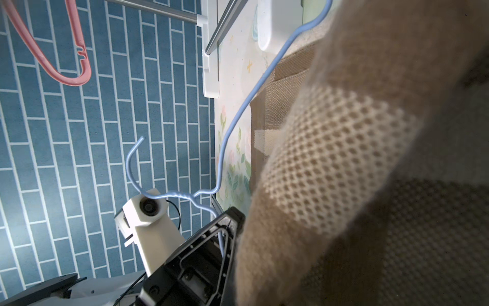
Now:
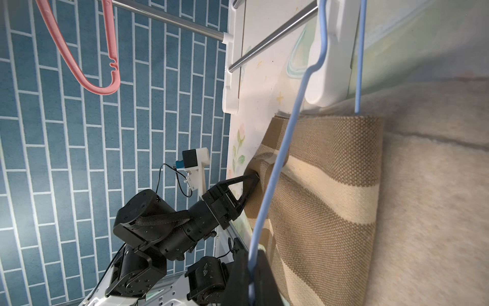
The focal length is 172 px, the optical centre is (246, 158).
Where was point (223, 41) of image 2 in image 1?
[197, 24]
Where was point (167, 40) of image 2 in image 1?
[143, 30]
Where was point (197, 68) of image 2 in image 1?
[177, 56]
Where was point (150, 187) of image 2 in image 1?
[139, 180]
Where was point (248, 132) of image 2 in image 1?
[228, 112]
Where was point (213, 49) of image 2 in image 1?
[191, 36]
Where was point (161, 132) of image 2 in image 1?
[145, 124]
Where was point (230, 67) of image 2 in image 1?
[206, 49]
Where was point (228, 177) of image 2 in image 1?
[216, 165]
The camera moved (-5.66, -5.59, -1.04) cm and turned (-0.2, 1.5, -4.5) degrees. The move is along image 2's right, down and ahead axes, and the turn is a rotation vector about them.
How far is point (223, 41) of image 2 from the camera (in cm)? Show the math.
Match in image 1: (197, 24)
Lens distortion: small, but non-square pixels can throw off triangulation
Depth by eye ~ 49.3 cm
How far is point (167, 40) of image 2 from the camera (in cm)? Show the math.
Match in image 1: (143, 30)
Lens distortion: small, but non-square pixels can throw off triangulation
Depth by eye ~ 53.2 cm
